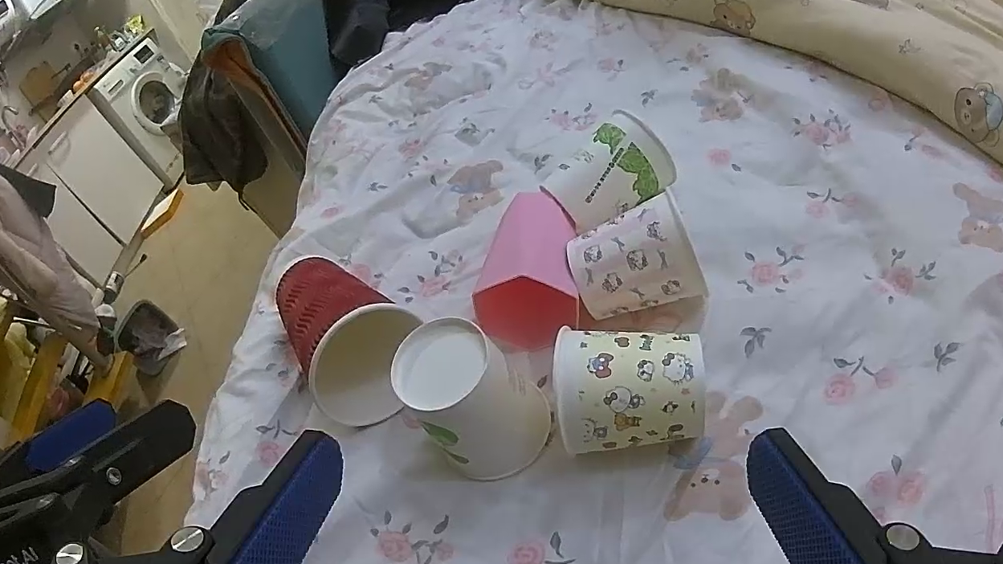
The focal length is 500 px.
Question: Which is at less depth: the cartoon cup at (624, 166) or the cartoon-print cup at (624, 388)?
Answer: The cartoon-print cup

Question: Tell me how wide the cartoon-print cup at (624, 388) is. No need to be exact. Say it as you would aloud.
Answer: Sixty-nine millimetres

